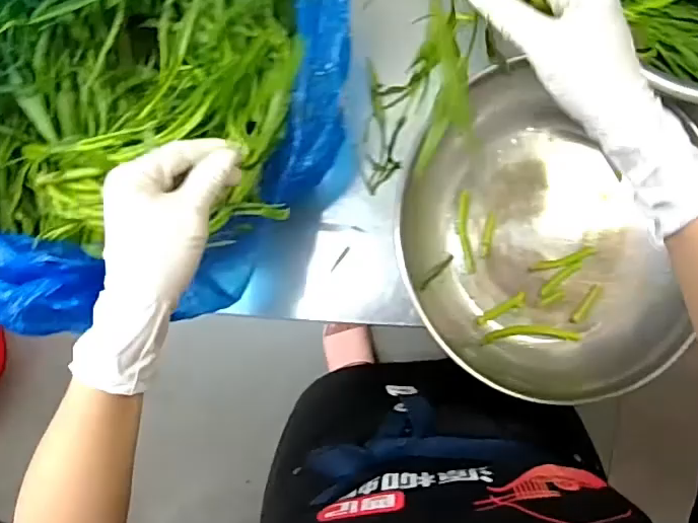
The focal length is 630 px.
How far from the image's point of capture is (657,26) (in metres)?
0.531

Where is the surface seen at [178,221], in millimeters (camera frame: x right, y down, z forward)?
(-97, -22, 345)

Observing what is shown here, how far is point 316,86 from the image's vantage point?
492 mm

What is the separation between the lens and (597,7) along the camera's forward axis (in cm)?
28.9

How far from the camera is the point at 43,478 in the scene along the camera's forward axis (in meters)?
0.339

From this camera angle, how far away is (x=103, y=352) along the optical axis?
336 mm

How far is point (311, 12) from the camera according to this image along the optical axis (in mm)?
487

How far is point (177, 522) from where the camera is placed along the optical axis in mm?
1415

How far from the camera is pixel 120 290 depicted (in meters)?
0.341

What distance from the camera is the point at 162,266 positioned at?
34.0cm

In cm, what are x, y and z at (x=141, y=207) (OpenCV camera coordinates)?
(-11.8, -3.0, 34.1)
